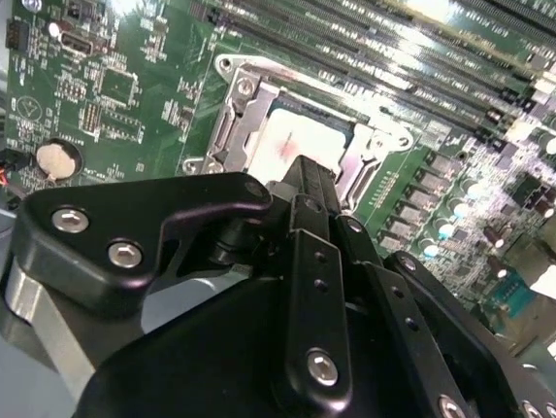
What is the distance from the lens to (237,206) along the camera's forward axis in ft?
0.34

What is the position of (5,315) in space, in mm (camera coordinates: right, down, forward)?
(-56, 22, 79)

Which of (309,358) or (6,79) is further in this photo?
(6,79)

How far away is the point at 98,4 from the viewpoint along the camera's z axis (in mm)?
168

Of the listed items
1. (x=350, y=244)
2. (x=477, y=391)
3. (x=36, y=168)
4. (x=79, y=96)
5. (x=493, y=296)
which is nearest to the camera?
(x=477, y=391)

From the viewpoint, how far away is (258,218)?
0.367ft

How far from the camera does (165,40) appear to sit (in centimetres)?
17.5

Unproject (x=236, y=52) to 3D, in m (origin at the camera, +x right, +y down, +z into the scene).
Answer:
(-0.019, -0.072, 0.176)

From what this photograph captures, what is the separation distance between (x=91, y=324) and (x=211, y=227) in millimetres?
44

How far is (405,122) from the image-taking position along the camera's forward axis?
0.616 ft

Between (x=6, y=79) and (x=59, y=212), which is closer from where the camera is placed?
(x=59, y=212)

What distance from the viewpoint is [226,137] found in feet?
0.62

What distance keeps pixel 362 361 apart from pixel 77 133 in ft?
0.61

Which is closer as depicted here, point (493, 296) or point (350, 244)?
point (350, 244)

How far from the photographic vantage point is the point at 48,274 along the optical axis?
7.0 cm

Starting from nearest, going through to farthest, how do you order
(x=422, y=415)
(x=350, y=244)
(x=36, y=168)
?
(x=422, y=415) → (x=350, y=244) → (x=36, y=168)

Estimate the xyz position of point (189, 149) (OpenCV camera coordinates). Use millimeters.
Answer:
(-46, -31, 201)

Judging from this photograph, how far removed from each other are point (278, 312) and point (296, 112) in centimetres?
12.4

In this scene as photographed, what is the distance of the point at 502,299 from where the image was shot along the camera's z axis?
9.33 inches

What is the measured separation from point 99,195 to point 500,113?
0.573 feet

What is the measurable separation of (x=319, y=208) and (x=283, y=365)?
0.07m

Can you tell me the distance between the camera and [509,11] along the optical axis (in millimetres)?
154

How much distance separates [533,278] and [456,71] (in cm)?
11.6
